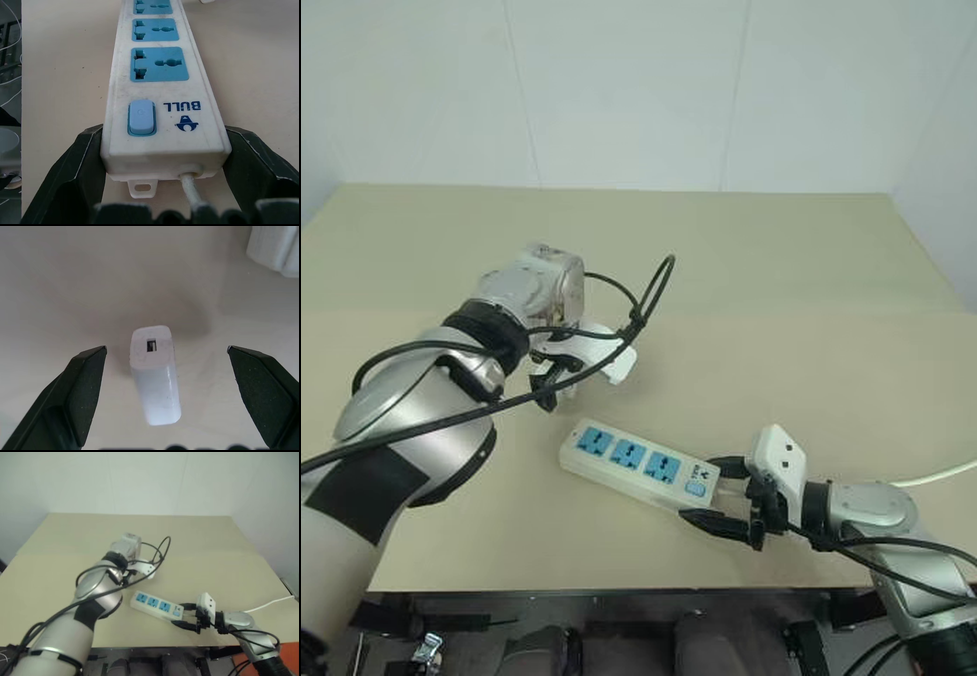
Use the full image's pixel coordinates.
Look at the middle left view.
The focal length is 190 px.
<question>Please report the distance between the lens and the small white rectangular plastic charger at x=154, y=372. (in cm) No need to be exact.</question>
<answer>9 centimetres.</answer>
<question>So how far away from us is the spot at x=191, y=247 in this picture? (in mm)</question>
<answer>90 millimetres.</answer>
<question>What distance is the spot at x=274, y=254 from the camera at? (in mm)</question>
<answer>82 millimetres.</answer>
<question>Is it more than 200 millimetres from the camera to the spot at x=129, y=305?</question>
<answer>No.</answer>
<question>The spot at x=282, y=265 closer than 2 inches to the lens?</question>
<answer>No.</answer>
